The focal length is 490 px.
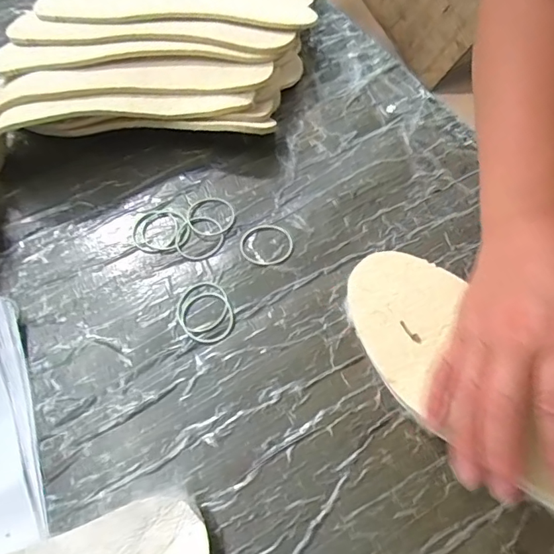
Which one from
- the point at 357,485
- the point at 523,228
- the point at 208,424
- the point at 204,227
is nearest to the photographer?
the point at 523,228

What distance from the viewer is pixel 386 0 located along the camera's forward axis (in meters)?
1.68

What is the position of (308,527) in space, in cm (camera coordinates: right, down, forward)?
(2.0, 15.6, 30.0)

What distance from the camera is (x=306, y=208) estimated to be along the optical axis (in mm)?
417

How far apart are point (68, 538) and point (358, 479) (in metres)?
0.18

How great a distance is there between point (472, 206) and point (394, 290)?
4.52 inches

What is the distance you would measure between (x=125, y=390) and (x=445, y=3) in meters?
1.57

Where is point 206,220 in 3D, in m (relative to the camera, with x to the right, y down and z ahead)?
(-0.059, -0.048, 0.424)

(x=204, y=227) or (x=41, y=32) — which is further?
(x=41, y=32)

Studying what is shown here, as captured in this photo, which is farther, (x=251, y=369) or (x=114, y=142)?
(x=114, y=142)

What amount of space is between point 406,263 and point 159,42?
0.30 meters

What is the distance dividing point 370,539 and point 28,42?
49.9cm

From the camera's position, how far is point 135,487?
32.3cm

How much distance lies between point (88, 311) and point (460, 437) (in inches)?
11.29

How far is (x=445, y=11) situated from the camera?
58.47 inches

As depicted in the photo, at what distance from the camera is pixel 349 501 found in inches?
11.97

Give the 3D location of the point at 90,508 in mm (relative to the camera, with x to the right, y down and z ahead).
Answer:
(-119, 149, 319)

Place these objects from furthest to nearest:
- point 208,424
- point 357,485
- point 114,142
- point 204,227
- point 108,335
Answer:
point 114,142, point 204,227, point 108,335, point 208,424, point 357,485

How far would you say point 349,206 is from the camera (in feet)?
1.36

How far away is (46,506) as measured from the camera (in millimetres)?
324

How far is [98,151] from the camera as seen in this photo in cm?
46.5

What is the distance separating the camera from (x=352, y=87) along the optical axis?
480 millimetres

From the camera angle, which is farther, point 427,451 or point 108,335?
point 108,335
